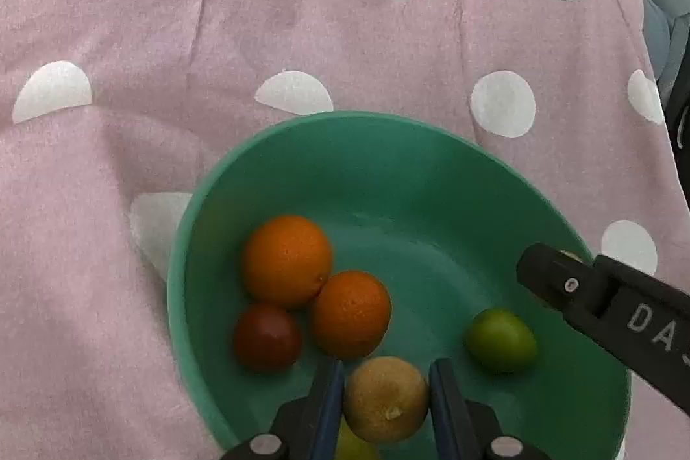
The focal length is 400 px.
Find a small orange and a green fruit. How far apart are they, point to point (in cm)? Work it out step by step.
Small orange: at (351, 310), depth: about 17.5 cm
Green fruit: at (499, 339), depth: about 21.4 cm
Difference across the image: about 8.1 cm
Depth difference = 21.4 - 17.5 = 3.9 cm
Straight-line distance = sqrt(difference across the image^2 + depth difference^2) = sqrt(8.1^2 + 3.9^2) = 9.0 cm
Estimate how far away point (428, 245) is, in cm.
25.4
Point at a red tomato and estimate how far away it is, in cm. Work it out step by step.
Position in the image: (268, 342)
Edges: (267, 303), (267, 372)
Apparent span = 372 - 303 = 69 px
Real span: about 3.1 cm
Distance = focal length * real span / apparent span = 400 * 3.1 / 69 = 18.0 cm
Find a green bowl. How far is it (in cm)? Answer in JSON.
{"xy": [413, 207], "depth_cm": 24.4}
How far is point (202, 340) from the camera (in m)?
0.14
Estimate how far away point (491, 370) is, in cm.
22.7
